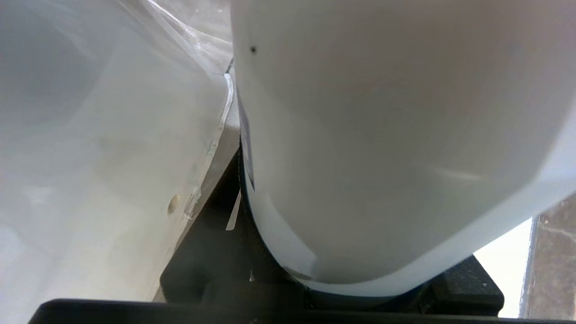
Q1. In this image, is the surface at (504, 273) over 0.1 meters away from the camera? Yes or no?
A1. yes

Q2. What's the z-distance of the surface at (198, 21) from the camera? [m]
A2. About 0.320 meters.

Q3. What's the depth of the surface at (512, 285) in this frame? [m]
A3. Approximately 0.255 meters.

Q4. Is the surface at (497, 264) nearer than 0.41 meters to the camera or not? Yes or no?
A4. yes

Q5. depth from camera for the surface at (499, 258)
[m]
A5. It's 0.261 meters away.

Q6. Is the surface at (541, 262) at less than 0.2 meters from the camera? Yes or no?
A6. no

